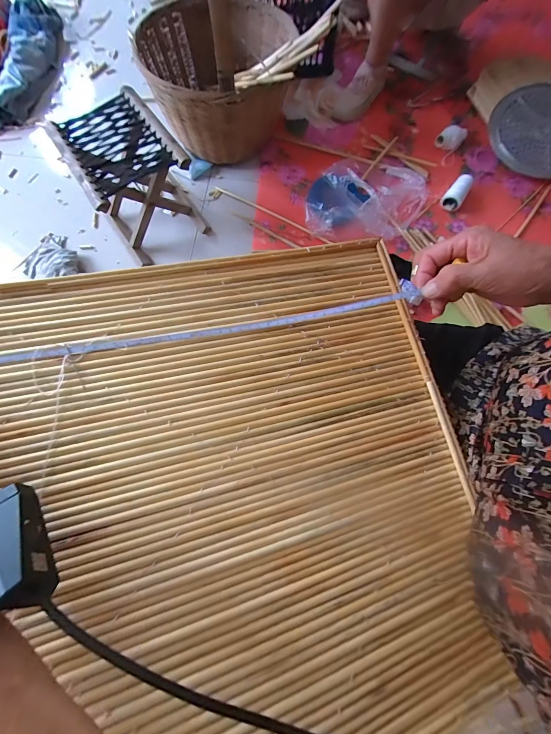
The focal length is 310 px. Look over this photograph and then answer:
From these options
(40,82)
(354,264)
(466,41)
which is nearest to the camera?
(354,264)

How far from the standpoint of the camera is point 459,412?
0.366 meters

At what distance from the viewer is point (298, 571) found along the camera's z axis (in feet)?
0.901

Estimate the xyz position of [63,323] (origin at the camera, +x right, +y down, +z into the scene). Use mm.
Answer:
(-204, -43, 286)

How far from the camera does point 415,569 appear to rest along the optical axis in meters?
0.299

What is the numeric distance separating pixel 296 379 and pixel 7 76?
1337mm

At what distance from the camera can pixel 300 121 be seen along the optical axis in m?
0.949

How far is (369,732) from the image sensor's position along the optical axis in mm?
254

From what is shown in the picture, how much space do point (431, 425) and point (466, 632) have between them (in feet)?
0.573

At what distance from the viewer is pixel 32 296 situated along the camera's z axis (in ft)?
0.947

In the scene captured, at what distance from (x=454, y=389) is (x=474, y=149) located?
3.362ft

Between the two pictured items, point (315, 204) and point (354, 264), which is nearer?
point (354, 264)

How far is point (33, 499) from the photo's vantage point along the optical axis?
0.214 m

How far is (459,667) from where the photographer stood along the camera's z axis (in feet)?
0.938

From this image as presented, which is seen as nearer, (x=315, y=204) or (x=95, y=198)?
(x=95, y=198)

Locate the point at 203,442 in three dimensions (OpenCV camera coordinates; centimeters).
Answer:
(-6.6, 6.6, 28.5)

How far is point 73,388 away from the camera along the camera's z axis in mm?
273

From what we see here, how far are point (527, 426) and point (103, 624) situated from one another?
1.147ft

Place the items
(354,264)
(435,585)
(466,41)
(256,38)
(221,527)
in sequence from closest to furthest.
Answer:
(221,527)
(435,585)
(354,264)
(256,38)
(466,41)

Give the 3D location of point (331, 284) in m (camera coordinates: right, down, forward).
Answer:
(0.063, -0.096, 0.351)

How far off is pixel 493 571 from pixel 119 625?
27.1 cm

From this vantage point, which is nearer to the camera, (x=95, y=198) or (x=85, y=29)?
(x=95, y=198)

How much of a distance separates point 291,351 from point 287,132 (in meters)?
0.919
